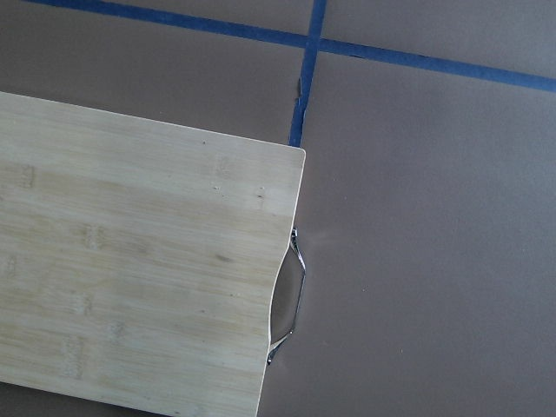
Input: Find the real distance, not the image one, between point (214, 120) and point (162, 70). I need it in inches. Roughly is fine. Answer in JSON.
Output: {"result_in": 2}
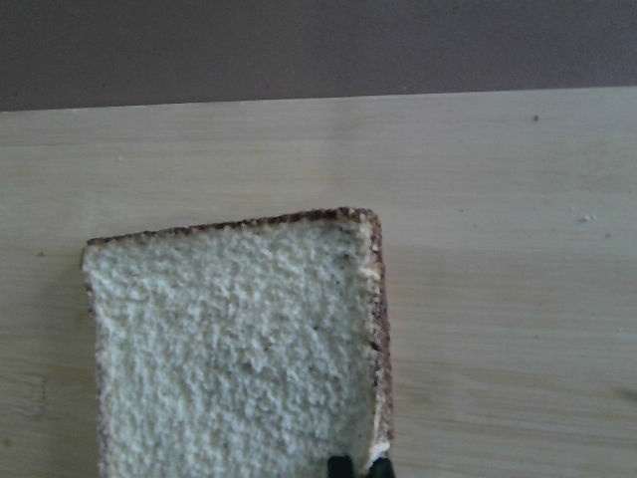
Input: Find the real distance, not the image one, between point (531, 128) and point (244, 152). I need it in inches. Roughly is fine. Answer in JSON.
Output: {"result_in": 4}
